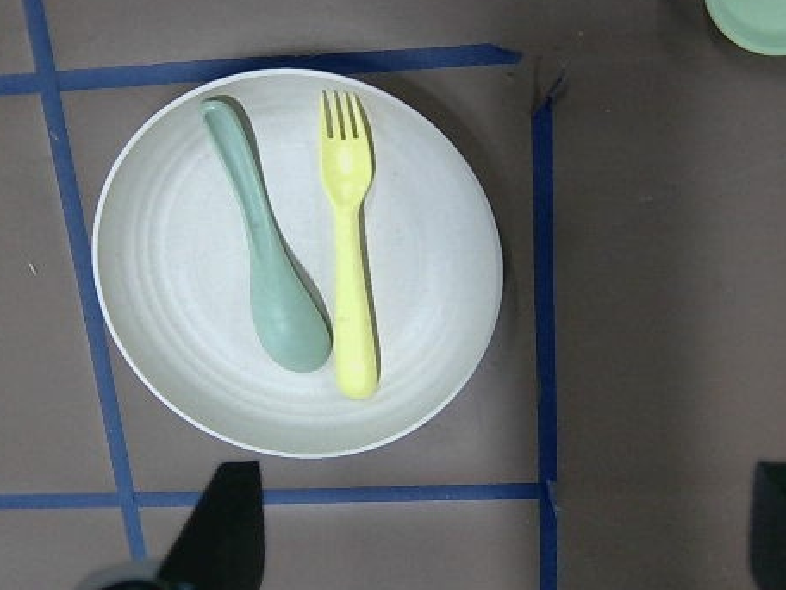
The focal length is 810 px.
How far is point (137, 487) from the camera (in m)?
0.467
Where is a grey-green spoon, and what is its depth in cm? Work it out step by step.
Location: (290, 325)
Edge pixels: (200, 109), (309, 370)
Apparent span = √((309 − 200)² + (370 − 109)²) = 283 px
True span ≈ 15.0 cm
Depth = focal length × true span ÷ apparent span = 810 × 15.0 ÷ 283 = 42.9 cm
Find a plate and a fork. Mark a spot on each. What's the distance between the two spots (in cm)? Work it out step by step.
Plate: pixel (171, 278), depth ≈ 42.1 cm
Fork: pixel (343, 131), depth ≈ 39.1 cm
Difference across the image ≈ 11.9 cm
Depth difference = 42.1 − 39.1 = 3.0 cm
Distance = √(difference across the image² + depth difference²) = √(11.9² + 3.0²) = 12.3 cm
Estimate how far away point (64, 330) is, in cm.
44.0
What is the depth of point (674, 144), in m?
0.393
